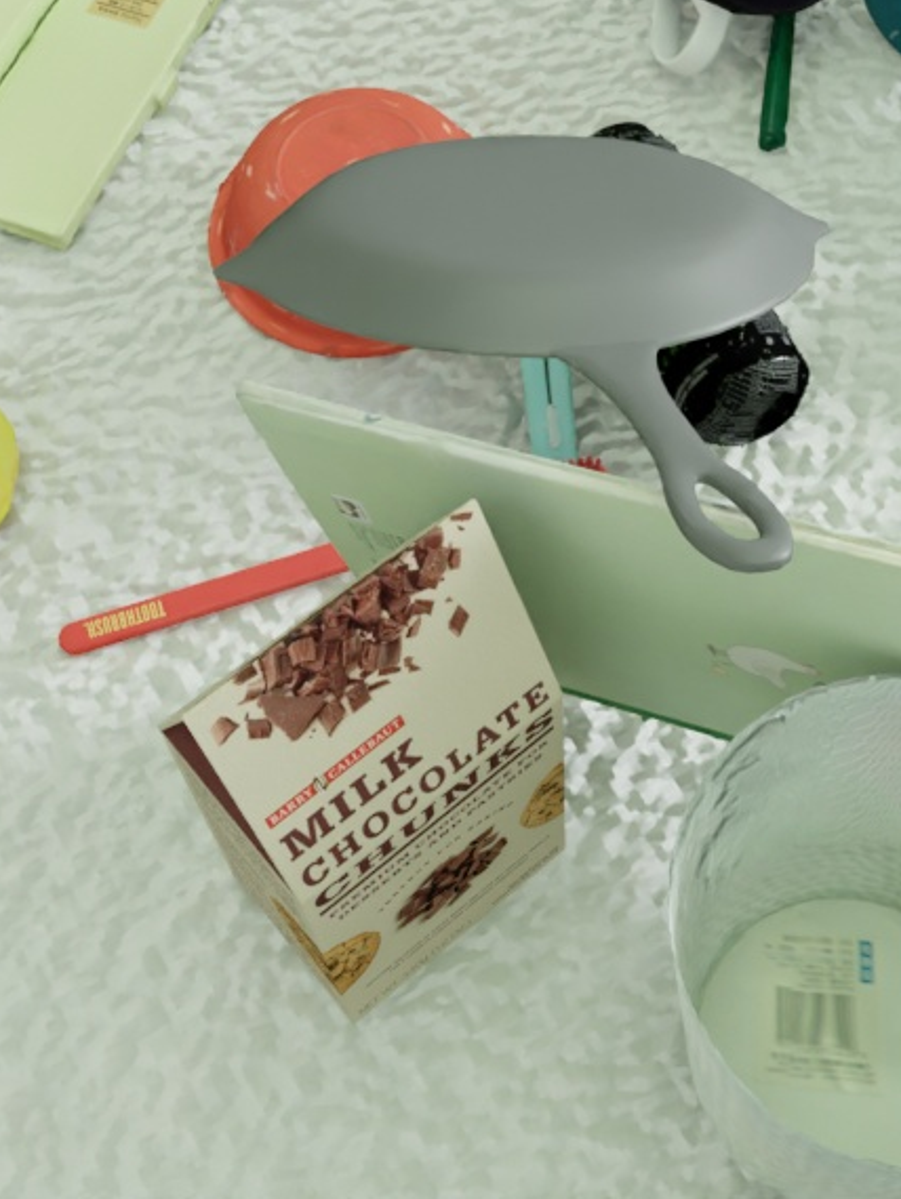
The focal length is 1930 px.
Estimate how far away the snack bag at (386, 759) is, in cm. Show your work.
Opposite edges: (241, 884), (546, 656)
Real size ~ 11.5 cm
Apparent size = sqrt((546 - 241)**2 + (884 - 656)**2) = 381 px
Distance from the camera = focal length * real size / apparent size = 1930 * 11.5 / 381 = 58.3 cm
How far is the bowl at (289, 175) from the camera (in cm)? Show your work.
Opposite edges: (378, 87), (298, 350)
Real size ~ 11.2 cm
Apparent size = sqrt((378 - 298)**2 + (350 - 87)**2) = 275 px
Distance from the camera = focal length * real size / apparent size = 1930 * 11.2 / 275 = 78.6 cm
